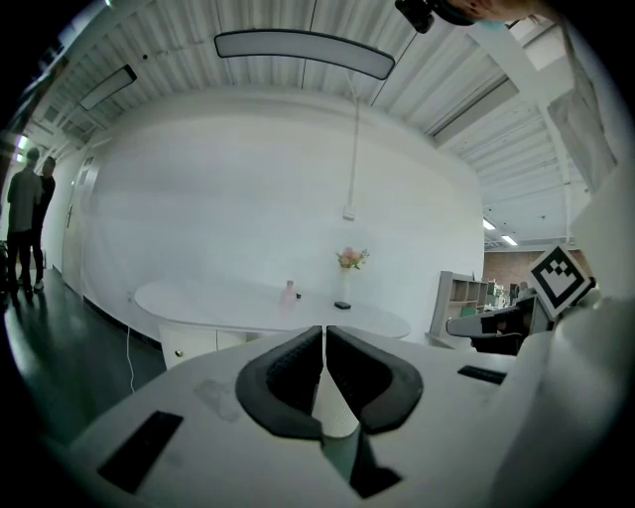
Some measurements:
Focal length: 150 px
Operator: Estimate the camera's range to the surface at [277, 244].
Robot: about 929 millimetres
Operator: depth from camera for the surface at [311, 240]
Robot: about 965 millimetres
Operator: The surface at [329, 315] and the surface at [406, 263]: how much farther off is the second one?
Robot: about 488 millimetres
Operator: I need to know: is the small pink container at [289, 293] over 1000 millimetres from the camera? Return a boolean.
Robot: false
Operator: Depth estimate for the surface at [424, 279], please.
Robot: about 1114 millimetres
